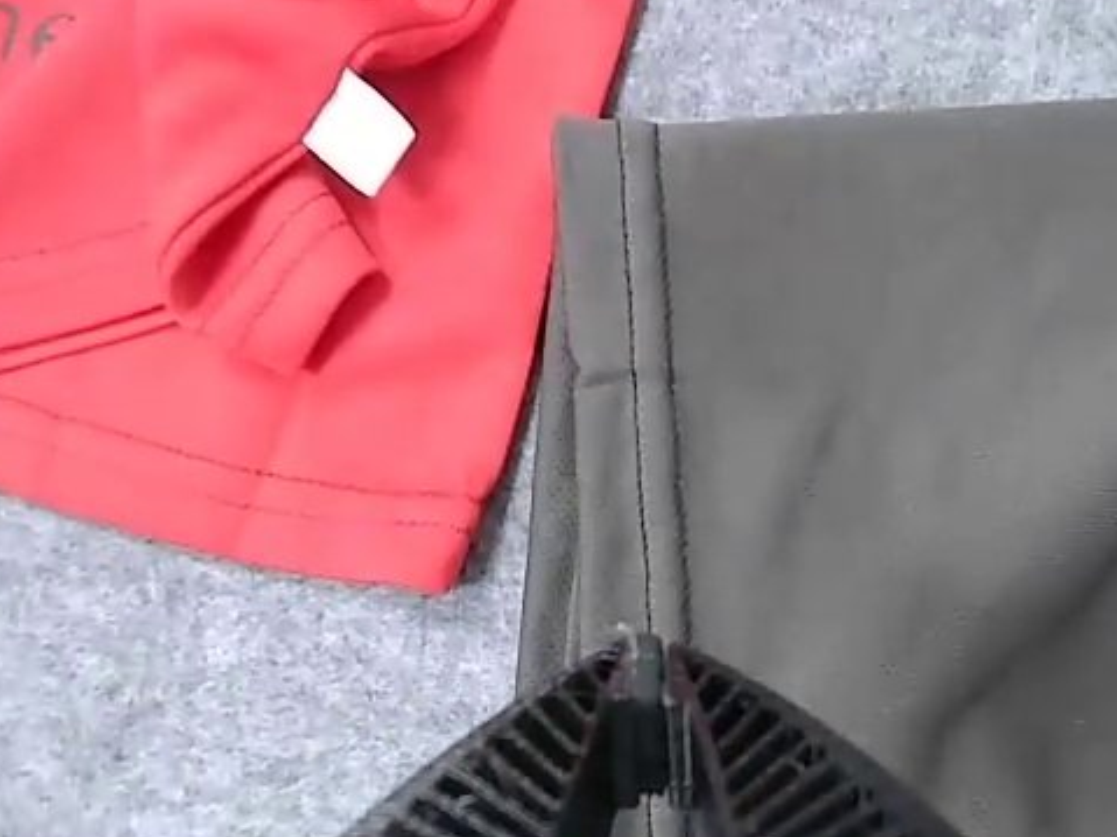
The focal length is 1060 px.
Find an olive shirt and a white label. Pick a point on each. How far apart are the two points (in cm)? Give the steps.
Olive shirt: pixel (1031, 521), depth ~ 18.1 cm
White label: pixel (357, 134), depth ~ 19.0 cm
Offset in the image plane ~ 13.6 cm
Depth offset = 19.0 - 18.1 = 0.9 cm
Straight-line distance = sqrt(offset in the image plane**2 + depth offset**2) = sqrt(13.6**2 + 0.9**2) = 13.6 cm
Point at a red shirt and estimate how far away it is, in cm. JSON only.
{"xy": [215, 171], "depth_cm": 18.9}
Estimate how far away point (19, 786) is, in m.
0.200
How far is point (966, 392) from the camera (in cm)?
18.7
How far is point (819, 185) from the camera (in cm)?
19.6
